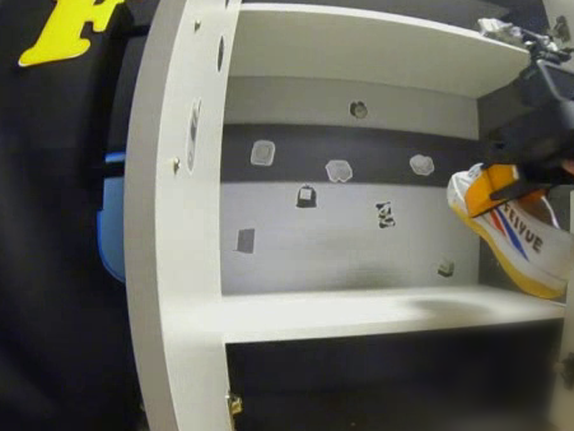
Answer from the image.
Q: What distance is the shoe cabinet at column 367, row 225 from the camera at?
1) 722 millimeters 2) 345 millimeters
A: 1) 722 millimeters
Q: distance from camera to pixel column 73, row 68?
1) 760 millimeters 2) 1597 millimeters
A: 1) 760 millimeters
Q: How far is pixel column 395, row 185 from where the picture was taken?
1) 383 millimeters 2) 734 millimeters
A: 2) 734 millimeters
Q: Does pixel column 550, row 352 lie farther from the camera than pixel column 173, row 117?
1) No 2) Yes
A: 2) Yes
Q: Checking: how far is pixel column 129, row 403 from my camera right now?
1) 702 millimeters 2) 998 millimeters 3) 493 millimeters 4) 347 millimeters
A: 1) 702 millimeters
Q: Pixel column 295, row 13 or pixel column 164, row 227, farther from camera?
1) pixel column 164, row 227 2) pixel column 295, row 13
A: 2) pixel column 295, row 13
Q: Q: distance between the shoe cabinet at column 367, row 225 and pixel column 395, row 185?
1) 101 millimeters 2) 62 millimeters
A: 1) 101 millimeters
